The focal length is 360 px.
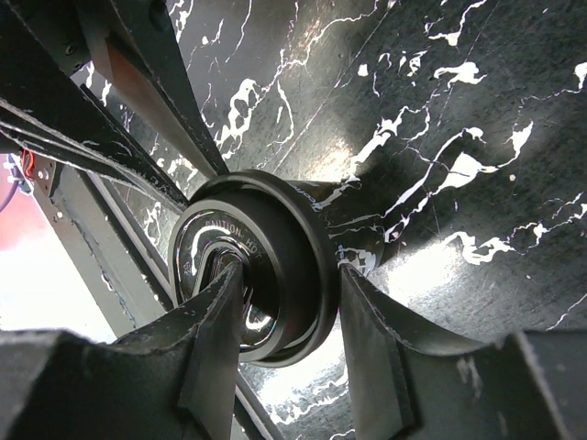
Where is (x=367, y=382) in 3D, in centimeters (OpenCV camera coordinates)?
(1.7, 3.9, 8.8)

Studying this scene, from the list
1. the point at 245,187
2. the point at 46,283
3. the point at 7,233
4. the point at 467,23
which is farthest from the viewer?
the point at 7,233

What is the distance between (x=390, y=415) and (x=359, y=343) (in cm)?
3.0

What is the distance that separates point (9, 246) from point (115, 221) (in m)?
0.379

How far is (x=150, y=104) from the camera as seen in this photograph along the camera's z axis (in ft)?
0.463

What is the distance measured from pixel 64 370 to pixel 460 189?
191mm

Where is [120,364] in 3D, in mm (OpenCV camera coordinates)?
(-22, 17, 44)

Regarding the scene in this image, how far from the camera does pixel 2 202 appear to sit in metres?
0.597

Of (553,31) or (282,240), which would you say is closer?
(282,240)

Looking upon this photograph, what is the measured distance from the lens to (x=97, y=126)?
0.113 meters

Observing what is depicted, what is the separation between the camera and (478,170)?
7.17 inches

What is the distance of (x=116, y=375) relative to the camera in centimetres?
4.5

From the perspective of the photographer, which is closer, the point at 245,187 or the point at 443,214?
the point at 245,187

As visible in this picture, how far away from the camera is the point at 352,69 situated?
21.0cm

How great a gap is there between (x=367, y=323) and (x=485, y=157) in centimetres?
13.3

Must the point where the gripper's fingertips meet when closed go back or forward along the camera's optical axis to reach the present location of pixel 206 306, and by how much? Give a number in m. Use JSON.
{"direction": "back", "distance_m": 0.054}

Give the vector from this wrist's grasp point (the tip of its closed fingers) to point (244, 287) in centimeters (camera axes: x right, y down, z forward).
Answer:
(-1.8, 0.5, -1.3)

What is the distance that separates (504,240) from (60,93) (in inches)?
7.70

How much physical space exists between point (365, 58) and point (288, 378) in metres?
0.241

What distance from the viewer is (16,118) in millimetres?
100

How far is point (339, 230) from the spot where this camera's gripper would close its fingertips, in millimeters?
36

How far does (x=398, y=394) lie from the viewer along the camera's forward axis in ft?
0.200

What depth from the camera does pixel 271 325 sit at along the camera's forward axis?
14.0 cm

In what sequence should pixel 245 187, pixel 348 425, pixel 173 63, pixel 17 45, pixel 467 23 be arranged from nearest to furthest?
pixel 17 45, pixel 173 63, pixel 245 187, pixel 467 23, pixel 348 425

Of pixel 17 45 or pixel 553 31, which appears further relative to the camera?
pixel 553 31

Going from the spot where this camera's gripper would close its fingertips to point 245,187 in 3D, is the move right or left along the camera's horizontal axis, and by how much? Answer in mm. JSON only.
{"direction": "left", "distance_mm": 20}

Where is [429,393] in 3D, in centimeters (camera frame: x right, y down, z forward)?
(2.0, 2.5, 5.3)
